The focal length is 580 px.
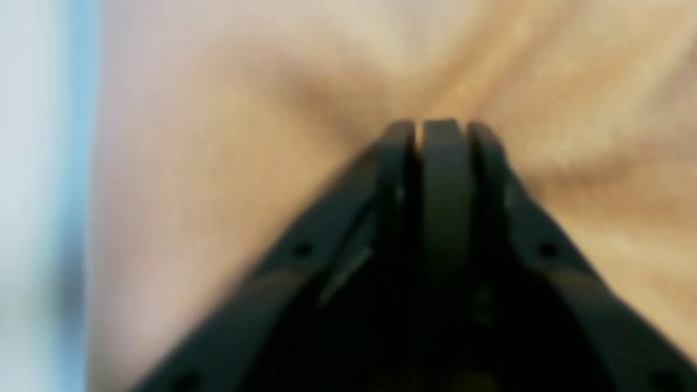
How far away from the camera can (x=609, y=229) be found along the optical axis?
11.7 cm

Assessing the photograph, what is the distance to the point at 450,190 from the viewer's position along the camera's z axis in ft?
0.301

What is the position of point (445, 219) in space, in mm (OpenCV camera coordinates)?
(16, 4, 90)

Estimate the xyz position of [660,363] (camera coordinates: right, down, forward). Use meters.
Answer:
(0.033, 0.018, 0.057)

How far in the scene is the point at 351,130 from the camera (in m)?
0.119

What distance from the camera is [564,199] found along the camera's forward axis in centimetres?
11.8

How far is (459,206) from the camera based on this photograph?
9.1 centimetres

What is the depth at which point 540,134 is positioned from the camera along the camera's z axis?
0.121 m

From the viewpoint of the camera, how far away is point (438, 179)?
0.093m

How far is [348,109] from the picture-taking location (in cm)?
11.9

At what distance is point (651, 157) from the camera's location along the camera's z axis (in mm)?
122
